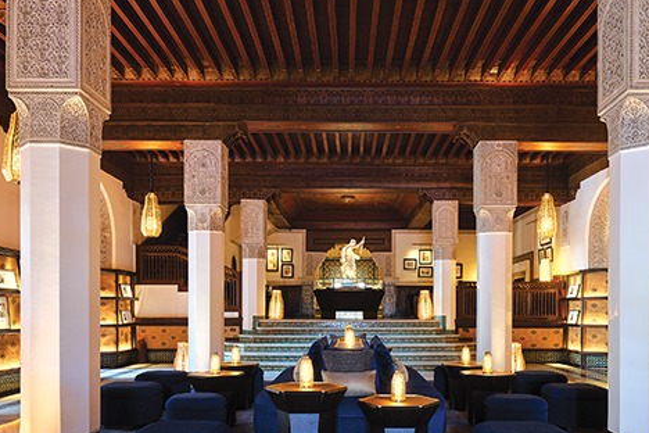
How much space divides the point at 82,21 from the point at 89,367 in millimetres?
2526

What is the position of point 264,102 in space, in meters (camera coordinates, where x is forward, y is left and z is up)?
(8.95, 0.87, 1.65)

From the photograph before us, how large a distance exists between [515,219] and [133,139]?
13102mm

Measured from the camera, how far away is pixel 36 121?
4548mm

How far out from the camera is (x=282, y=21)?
700 centimetres

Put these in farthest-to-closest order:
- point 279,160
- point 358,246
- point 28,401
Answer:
point 358,246, point 279,160, point 28,401

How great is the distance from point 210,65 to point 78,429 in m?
5.35

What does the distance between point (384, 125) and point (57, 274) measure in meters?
5.62

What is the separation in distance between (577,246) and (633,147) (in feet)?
30.0

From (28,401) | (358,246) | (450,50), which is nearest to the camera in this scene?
(28,401)

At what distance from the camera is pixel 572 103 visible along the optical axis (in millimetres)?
8850

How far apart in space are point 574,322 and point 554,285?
1.17m

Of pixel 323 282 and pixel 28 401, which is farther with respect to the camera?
pixel 323 282

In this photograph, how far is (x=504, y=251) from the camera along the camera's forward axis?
9.12 metres

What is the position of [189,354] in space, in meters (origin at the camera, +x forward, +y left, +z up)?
(8.56, 1.85, -1.90)

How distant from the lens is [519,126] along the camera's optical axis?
29.4 ft

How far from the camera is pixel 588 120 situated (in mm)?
8955

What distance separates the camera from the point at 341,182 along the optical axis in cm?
1369

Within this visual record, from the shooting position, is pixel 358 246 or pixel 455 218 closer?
pixel 455 218

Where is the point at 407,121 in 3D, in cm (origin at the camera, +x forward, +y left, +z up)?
(892, -120, 138)

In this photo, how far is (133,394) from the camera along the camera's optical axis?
20.7 ft

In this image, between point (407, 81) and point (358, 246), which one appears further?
point (358, 246)

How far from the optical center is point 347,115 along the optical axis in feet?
29.3
